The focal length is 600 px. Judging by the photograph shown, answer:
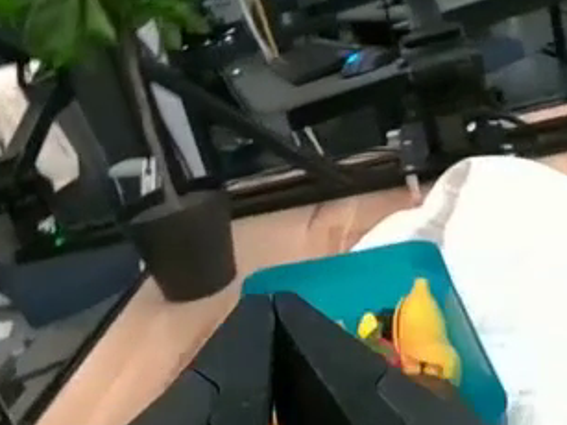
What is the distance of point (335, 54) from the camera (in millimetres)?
1335

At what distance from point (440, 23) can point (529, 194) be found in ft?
0.91

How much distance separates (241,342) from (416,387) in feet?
0.08

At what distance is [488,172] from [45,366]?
1.420ft

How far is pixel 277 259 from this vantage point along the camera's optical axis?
0.64 metres

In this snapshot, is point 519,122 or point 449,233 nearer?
point 449,233

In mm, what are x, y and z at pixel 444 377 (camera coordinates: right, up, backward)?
(79, -83, -310)

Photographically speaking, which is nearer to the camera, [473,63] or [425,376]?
[425,376]

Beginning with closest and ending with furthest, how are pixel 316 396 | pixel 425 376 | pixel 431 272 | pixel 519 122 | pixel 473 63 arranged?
pixel 316 396, pixel 425 376, pixel 431 272, pixel 473 63, pixel 519 122

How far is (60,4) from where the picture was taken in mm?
450

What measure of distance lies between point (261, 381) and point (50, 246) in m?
0.87

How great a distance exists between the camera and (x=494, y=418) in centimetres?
25.2

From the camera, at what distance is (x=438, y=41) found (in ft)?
2.27

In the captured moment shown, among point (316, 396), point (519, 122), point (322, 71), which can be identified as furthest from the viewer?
point (322, 71)

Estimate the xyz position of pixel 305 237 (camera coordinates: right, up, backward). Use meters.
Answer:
(0.023, -0.028, -0.679)

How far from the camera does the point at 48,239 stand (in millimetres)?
878

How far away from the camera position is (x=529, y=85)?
11.892 ft

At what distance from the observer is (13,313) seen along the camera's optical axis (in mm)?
1691

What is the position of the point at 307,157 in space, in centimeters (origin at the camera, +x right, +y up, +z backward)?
(2.8, 6.7, -75.4)

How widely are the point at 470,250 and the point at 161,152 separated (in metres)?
0.31

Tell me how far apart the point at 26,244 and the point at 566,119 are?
2.462 feet

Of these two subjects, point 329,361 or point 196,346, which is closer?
point 329,361

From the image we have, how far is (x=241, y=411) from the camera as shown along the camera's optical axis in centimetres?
6.4
